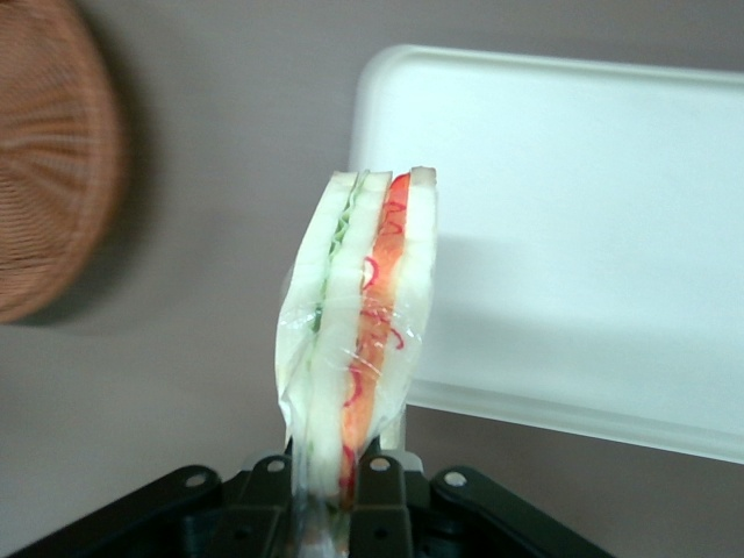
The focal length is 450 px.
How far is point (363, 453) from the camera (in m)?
0.12
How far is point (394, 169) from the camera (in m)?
0.34
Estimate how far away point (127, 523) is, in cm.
9.4
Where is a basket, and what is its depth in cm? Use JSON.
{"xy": [52, 152], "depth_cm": 36.3}
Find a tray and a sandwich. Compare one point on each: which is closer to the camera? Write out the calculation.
Tray: at (581, 233), depth ~ 32.6 cm
Sandwich: at (362, 327), depth ~ 13.3 cm
Comparison: 13.3 < 32.6
Answer: sandwich
